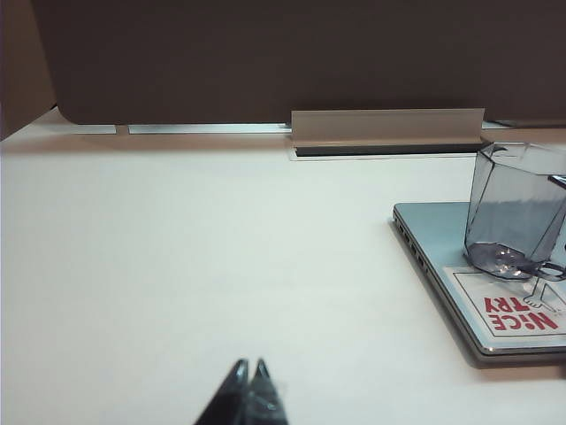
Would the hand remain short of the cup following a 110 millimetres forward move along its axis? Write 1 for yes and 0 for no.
1

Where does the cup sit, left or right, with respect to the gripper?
right

